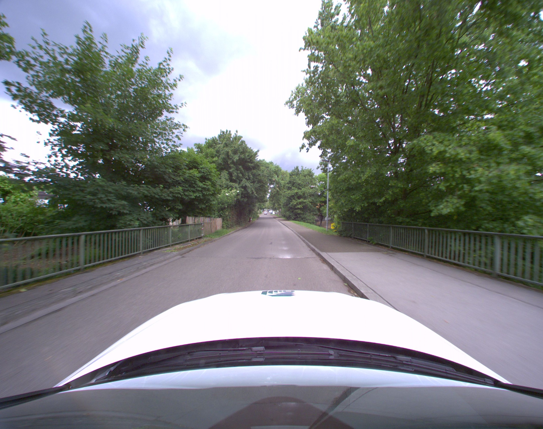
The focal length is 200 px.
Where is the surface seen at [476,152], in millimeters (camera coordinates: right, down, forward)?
(5397, -1617, 5447)

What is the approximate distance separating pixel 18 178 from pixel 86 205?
4.68m

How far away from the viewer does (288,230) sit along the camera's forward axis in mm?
21607

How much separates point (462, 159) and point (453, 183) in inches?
33.1

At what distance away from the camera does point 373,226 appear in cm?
997

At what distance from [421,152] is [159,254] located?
9.94 m

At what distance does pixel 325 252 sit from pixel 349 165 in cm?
459

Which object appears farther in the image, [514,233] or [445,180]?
[445,180]

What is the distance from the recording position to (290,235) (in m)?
15.9

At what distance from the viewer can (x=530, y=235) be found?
3.78m

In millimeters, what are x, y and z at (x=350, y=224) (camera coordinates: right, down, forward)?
(4844, 728, 13061)

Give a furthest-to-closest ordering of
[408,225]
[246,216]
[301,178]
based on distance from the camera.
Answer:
[301,178] → [246,216] → [408,225]

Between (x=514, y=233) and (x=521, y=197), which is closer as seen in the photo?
(x=514, y=233)

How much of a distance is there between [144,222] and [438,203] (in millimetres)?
11689

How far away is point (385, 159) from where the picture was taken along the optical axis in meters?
8.43

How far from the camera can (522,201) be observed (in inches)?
211

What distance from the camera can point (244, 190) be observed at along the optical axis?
25.2 metres

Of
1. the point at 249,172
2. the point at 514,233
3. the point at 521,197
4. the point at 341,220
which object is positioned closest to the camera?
the point at 514,233

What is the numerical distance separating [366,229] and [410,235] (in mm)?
3511

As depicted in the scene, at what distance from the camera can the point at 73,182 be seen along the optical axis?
7999mm

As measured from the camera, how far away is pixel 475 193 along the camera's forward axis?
15.7ft

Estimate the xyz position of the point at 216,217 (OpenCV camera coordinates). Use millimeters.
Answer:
(-5259, 416, 18088)
